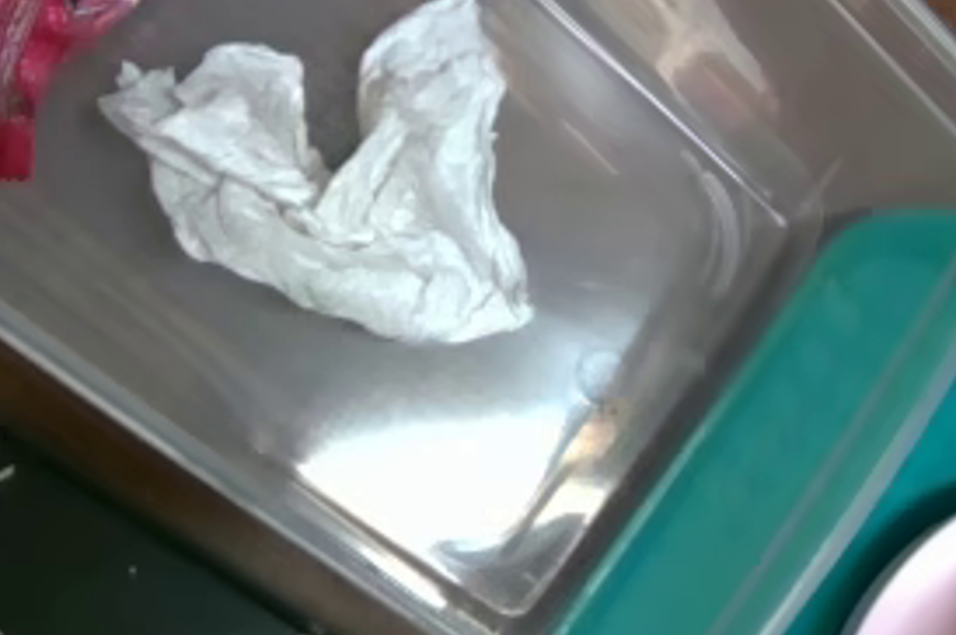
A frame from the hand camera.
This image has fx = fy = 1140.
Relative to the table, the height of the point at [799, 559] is 100mm.
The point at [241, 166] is 39mm above the table.
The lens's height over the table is 331mm.
